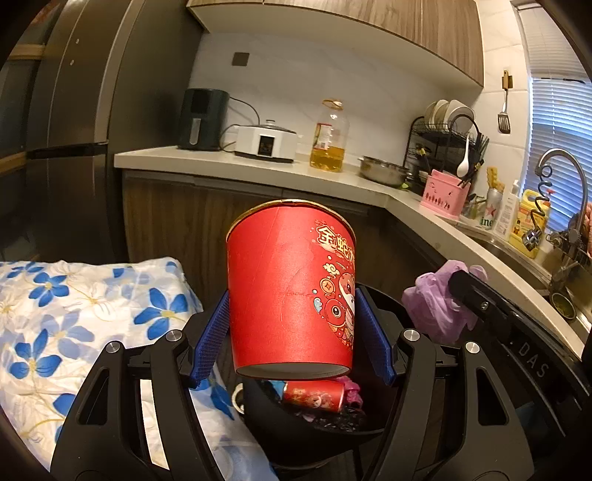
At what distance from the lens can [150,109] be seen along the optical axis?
71.5cm

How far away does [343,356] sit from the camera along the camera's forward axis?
79 mm

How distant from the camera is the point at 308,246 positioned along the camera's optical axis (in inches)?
4.03

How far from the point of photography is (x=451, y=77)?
77.0cm

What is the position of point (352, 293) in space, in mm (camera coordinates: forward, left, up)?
(103, -28, -28)

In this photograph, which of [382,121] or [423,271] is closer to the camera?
[423,271]

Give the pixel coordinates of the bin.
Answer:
[315,437]

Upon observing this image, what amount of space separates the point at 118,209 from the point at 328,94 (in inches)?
45.49

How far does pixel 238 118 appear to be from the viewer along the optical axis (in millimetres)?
1067

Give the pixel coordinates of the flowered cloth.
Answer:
(74, 318)

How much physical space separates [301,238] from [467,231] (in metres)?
0.753

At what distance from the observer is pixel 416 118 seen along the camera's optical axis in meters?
1.078

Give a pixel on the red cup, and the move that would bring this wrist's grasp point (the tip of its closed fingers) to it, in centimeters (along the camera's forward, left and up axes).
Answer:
(291, 292), offset (-4.4, 0.1, 1.2)

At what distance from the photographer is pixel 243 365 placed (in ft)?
0.258

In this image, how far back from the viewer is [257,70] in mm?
974

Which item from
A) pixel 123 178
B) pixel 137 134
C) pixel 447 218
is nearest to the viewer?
pixel 447 218

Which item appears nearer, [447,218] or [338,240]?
[338,240]

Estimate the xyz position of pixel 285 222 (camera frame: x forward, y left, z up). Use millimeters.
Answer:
(110, 4, 6)

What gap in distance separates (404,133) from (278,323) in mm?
1394

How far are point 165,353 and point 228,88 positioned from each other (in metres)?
1.298
